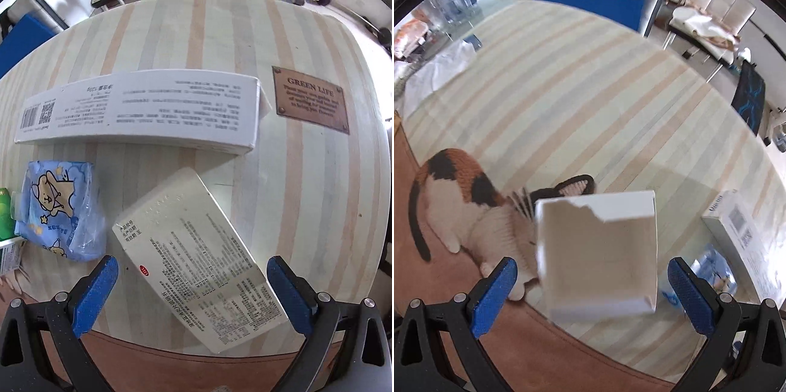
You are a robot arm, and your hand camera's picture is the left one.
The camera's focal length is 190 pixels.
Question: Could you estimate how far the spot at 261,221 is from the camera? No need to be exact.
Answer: It's about 15cm away.

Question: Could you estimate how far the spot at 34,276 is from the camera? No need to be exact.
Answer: It's about 17cm away.

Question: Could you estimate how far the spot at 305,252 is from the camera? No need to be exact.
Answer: It's about 14cm away.

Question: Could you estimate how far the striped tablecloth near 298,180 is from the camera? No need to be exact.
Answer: It's about 14cm away.

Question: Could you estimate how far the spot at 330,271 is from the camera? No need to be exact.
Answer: It's about 14cm away.

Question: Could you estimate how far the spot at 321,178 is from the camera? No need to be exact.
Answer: It's about 14cm away.

